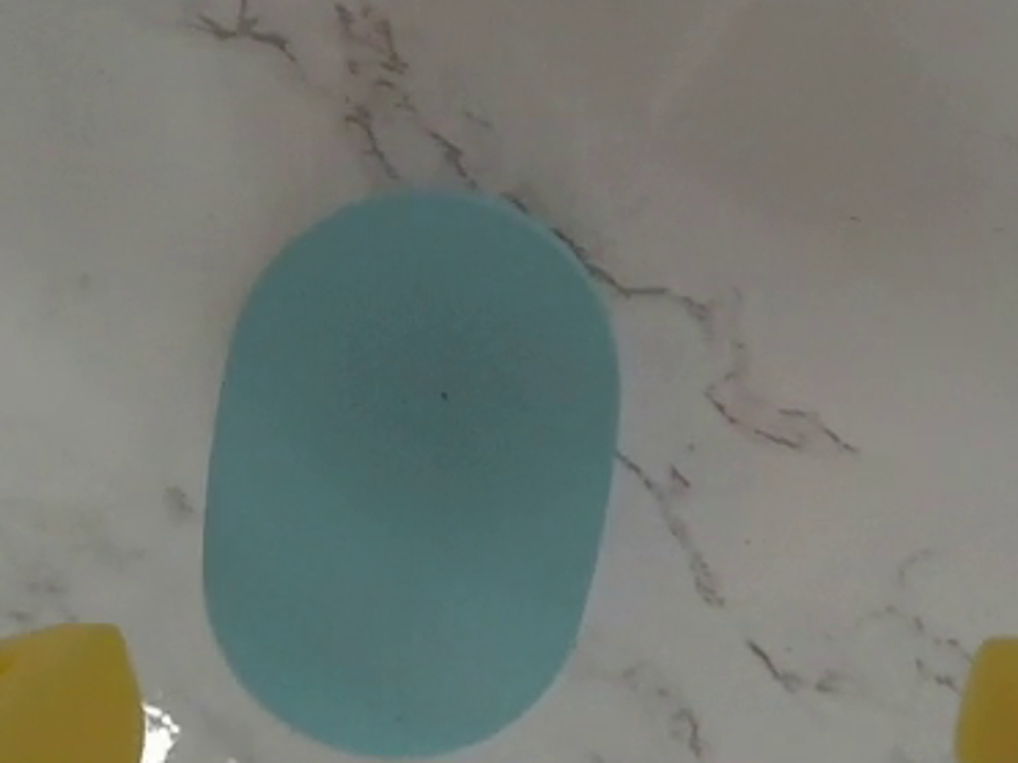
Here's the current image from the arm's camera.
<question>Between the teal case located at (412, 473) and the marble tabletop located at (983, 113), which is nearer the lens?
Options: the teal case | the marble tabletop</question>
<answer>the teal case</answer>
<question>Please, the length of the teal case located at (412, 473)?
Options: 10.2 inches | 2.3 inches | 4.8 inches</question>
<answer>2.3 inches</answer>
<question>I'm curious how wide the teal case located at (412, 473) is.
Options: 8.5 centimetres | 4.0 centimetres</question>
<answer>4.0 centimetres</answer>
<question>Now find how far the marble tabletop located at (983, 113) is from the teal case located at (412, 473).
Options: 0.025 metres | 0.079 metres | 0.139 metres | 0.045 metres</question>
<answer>0.079 metres</answer>
